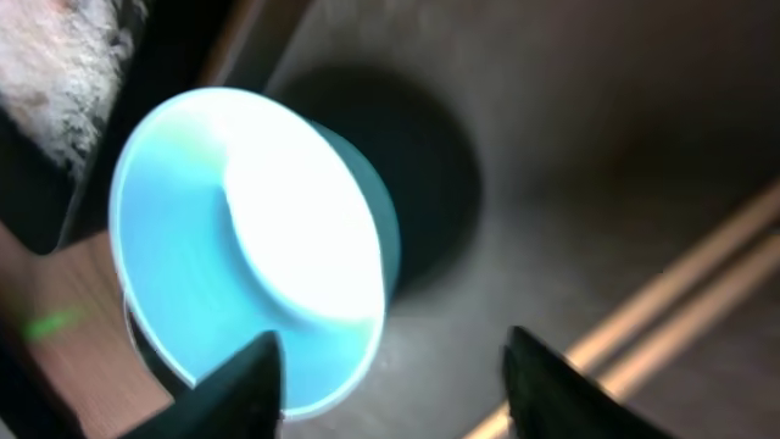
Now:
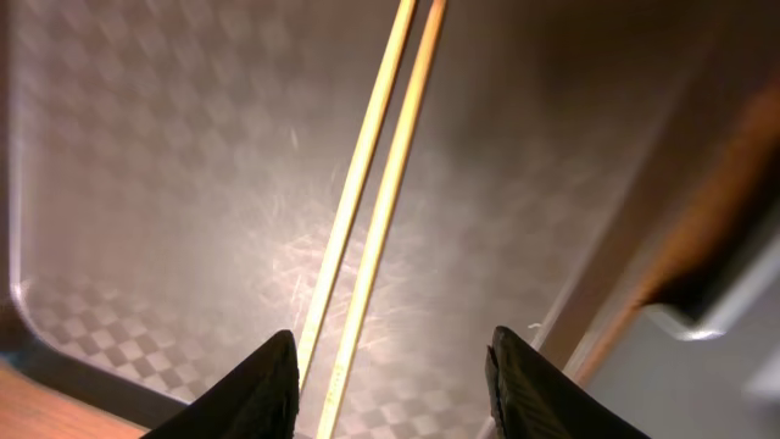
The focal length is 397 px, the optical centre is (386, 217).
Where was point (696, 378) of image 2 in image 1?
out of view
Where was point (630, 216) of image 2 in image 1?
out of view
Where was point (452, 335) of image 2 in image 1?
out of view
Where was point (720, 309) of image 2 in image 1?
out of view
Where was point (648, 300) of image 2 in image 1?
out of view
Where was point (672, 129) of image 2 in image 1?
out of view
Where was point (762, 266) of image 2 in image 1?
out of view
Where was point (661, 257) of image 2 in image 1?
out of view
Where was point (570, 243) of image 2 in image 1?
out of view
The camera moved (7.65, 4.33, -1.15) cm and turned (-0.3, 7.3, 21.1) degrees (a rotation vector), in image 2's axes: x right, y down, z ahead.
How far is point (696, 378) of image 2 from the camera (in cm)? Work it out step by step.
Match in image 1: out of view, so can't triangulate
Estimated depth ≈ 13.9 cm
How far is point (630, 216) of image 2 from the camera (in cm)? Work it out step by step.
Match in image 1: out of view, so can't triangulate
Estimated depth ≈ 15.7 cm
